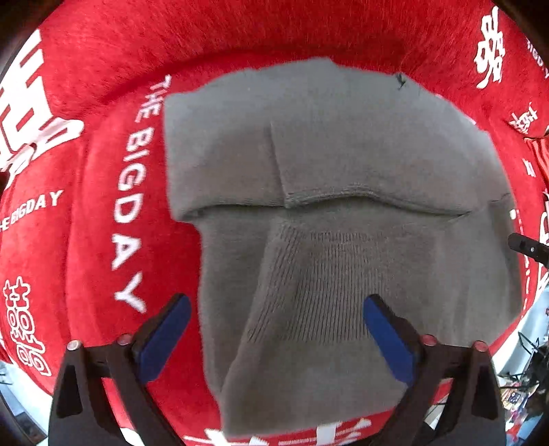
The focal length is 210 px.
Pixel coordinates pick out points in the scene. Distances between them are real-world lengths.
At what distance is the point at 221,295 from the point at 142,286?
0.08 m

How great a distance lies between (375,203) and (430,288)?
0.273 ft

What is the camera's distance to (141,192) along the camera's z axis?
0.555 feet

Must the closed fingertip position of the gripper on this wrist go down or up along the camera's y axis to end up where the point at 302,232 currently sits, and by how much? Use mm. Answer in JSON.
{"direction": "up", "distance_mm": 36}

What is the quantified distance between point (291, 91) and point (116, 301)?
26.7cm

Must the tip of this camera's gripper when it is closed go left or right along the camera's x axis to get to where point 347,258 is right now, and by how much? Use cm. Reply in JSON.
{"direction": "right", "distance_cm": 5.2}

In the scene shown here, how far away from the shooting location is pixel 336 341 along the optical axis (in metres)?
0.12

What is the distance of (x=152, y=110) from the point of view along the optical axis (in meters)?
0.19

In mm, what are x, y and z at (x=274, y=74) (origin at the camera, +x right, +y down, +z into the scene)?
(0, -182, 190)

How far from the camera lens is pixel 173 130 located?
0.17 m

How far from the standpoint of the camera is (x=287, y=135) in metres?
0.17

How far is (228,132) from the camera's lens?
16.7 centimetres

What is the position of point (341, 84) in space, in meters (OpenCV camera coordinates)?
(0.076, -0.170, 0.187)

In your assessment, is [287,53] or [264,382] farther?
[287,53]

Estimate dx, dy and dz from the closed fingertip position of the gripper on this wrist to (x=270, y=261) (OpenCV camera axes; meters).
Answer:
(-0.002, -0.017, 0.008)

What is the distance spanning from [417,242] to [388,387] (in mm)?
115

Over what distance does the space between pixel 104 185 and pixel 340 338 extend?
263mm

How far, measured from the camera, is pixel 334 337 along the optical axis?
0.13 m

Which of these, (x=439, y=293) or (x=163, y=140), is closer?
(x=439, y=293)

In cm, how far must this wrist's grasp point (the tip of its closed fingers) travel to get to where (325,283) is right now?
3.5

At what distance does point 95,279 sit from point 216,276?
0.453 ft

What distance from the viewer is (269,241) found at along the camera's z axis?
144 millimetres

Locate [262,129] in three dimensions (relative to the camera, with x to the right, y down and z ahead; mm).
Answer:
(-10, -91, 167)

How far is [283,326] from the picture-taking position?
0.13 meters

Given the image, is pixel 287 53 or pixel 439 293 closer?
pixel 439 293
